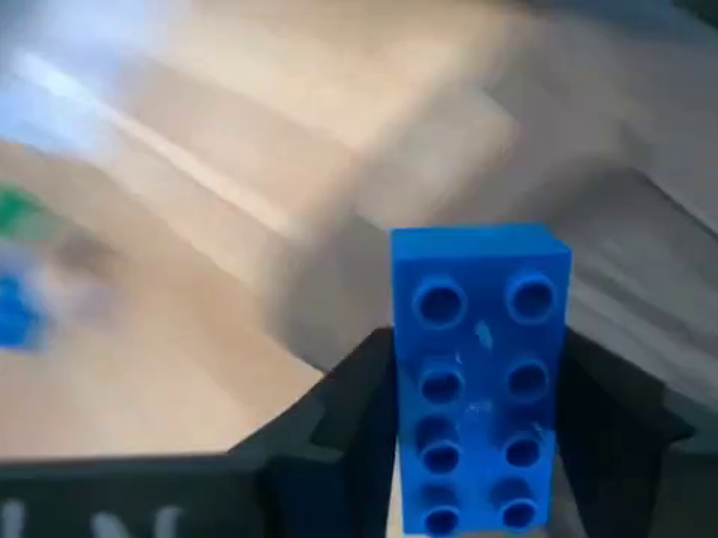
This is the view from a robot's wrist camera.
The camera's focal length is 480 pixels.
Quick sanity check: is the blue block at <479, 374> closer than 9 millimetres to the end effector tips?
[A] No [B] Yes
[A] No

